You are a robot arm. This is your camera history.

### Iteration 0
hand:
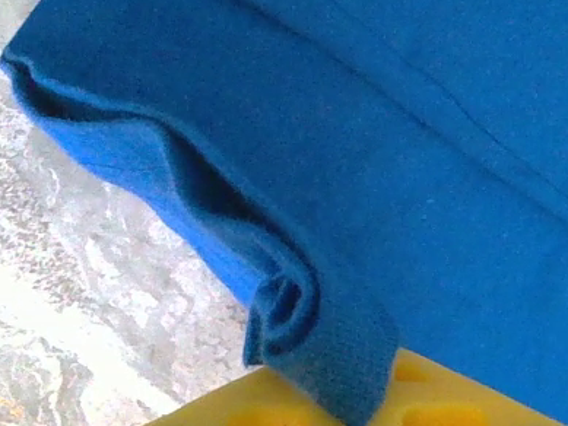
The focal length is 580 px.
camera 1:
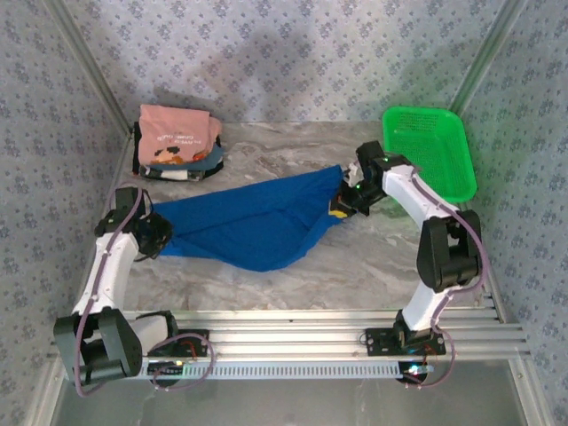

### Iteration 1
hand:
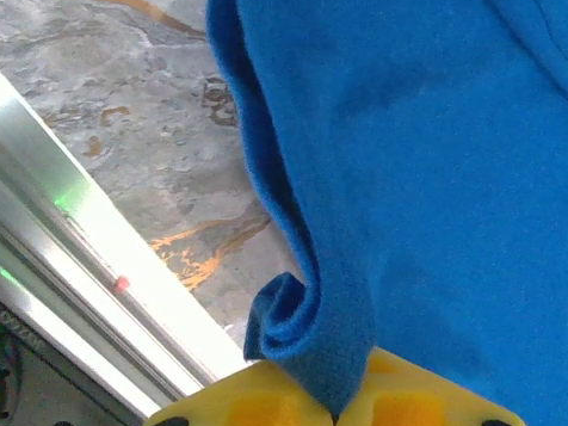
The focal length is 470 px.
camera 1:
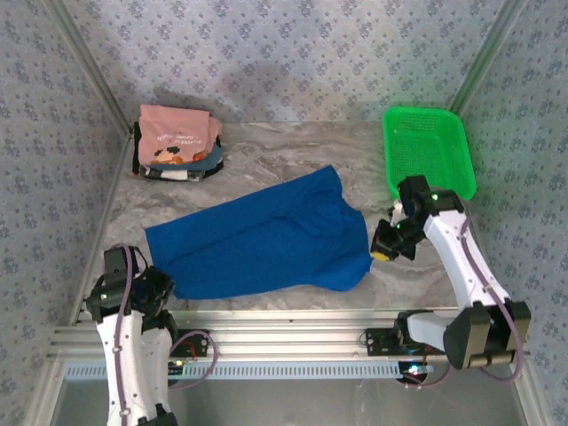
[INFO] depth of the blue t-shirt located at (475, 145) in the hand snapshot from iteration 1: 20.8 centimetres.
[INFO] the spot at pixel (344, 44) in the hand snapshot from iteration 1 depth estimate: 17.2 centimetres.
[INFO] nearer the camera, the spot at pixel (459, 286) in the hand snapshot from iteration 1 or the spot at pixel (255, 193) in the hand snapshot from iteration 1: The spot at pixel (255, 193) in the hand snapshot from iteration 1.
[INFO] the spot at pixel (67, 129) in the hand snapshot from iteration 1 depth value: 15.1 centimetres.
